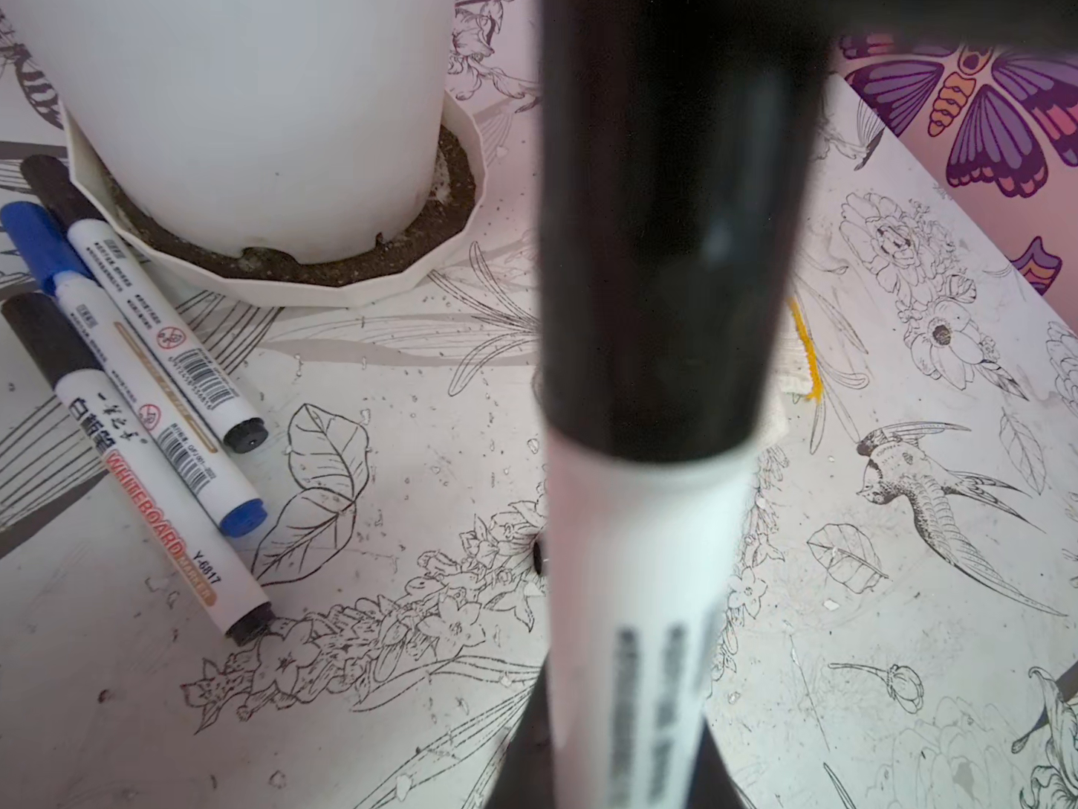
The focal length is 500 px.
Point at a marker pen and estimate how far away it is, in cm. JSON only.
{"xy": [229, 414], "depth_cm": 17.7}
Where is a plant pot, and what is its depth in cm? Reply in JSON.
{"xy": [249, 76], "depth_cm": 14.4}
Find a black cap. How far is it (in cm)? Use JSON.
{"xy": [61, 355], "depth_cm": 16.8}
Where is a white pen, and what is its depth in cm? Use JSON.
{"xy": [209, 474], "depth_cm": 16.6}
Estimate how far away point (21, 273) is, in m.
0.185
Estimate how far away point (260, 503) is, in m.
0.174
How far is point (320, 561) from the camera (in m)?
0.180
